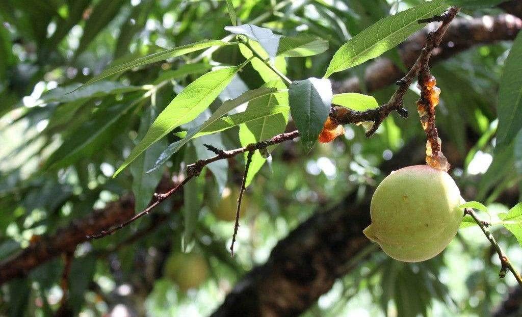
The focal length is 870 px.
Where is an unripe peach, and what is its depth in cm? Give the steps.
Location: (415, 213)
Endpoints: (386, 253), (445, 172)
Apparent size = √((445 - 386)² + (253 - 172)²) = 100 px
Physical size ≈ 5.6 cm
Distance from the camera = focal length · physical size / apparent size = 870 · 5.6 / 100 = 48.7 cm
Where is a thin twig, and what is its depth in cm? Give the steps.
Location: (197, 171)
Endpoints: (87, 237), (295, 130)
Apparent size = √((295 - 87)² + (237 - 130)²) = 234 px
Physical size ≈ 12.8 cm
Distance from the camera = focal length · physical size / apparent size = 870 · 12.8 / 234 = 47.6 cm
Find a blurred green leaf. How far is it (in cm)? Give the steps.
Location: (183, 108)
Endpoints: (112, 175), (243, 63)
Apparent size = √((243 - 112)² + (175 - 63)²) = 172 px
Physical size ≈ 9.9 cm
Distance from the camera = focal length · physical size / apparent size = 870 · 9.9 / 172 = 50.1 cm
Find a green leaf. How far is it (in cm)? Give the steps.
Location: (155, 58)
Endpoints: (77, 88), (230, 43)
Apparent size = √((230 - 77)² + (88 - 43)²) = 159 px
Physical size ≈ 8.8 cm
Distance from the camera = focal length · physical size / apparent size = 870 · 8.8 / 159 = 48.2 cm
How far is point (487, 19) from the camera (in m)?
0.978
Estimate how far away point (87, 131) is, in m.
0.676
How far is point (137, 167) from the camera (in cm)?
62.6
